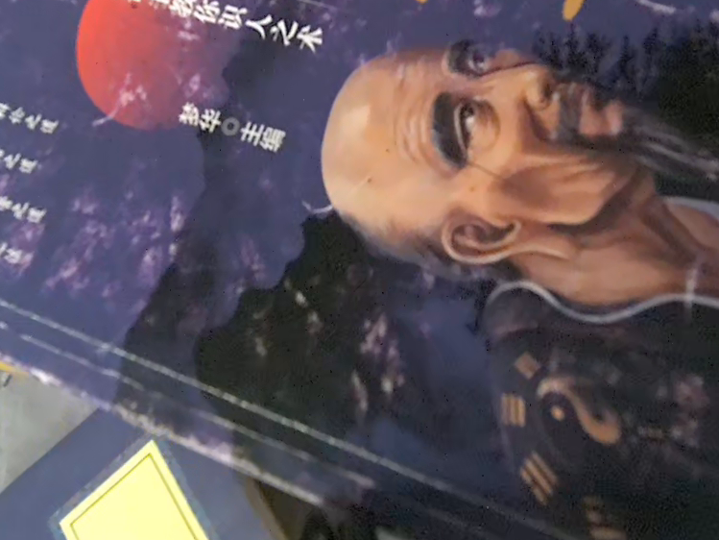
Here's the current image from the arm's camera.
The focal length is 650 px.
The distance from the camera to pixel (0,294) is 11.5 centimetres.
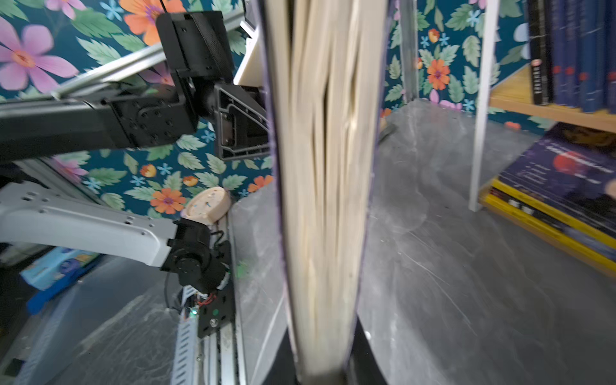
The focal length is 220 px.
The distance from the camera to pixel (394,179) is 52.7 centimetres.
